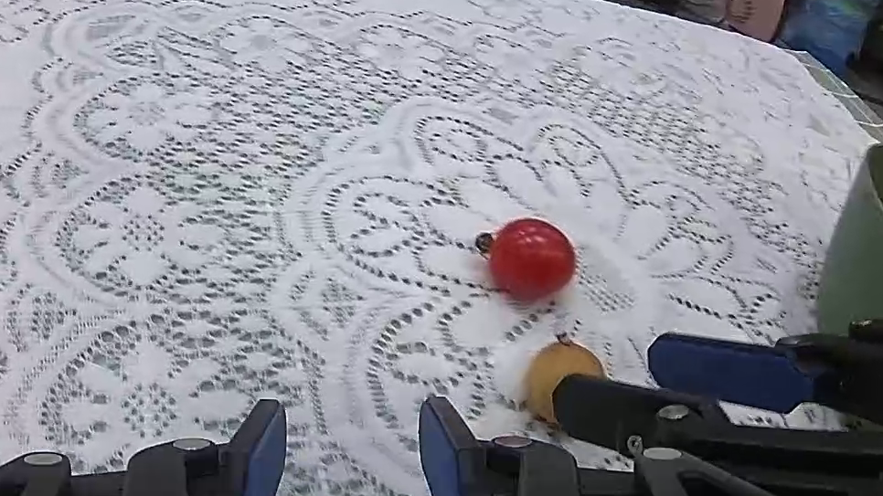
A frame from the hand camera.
| the tomato at pixel (529,258)_width | 3.3 centimeters |
| camera depth of the tomato at pixel (529,258) | 23.9 centimeters |
